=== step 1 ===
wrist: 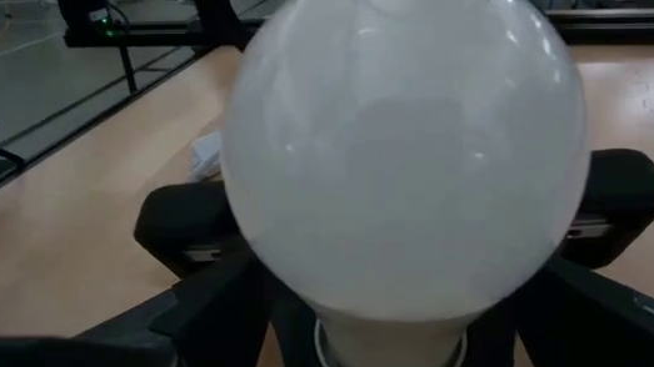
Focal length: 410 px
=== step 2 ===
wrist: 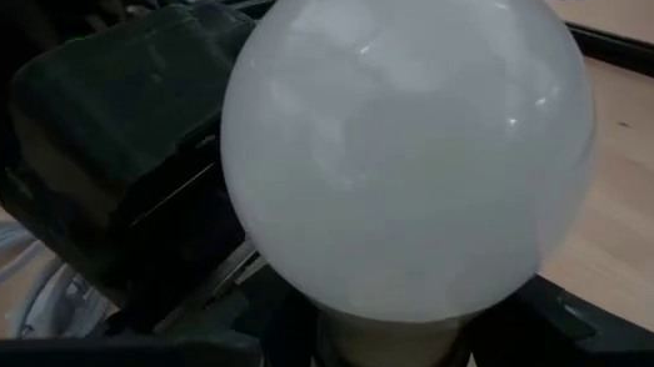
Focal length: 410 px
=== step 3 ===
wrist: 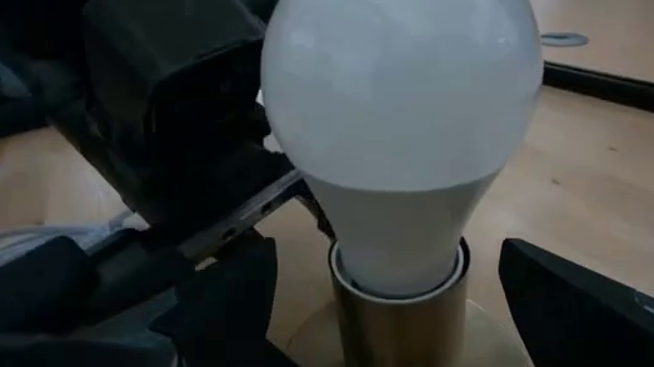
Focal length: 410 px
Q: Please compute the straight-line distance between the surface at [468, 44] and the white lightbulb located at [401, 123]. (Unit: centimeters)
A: 1.7 cm
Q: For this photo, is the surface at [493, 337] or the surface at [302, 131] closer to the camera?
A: the surface at [302, 131]
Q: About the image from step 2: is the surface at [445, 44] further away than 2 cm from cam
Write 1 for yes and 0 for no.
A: 1
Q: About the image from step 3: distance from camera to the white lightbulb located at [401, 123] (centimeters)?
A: 7.0 cm
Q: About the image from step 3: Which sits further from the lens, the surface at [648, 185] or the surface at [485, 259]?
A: the surface at [648, 185]
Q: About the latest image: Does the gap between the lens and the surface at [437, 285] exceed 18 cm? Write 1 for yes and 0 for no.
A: 0
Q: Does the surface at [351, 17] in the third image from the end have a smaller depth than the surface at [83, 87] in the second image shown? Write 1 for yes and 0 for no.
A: 1
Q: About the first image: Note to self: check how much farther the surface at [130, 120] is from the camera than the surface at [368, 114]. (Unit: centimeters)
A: 36.1 cm
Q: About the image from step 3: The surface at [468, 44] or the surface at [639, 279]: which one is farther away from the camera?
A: the surface at [639, 279]
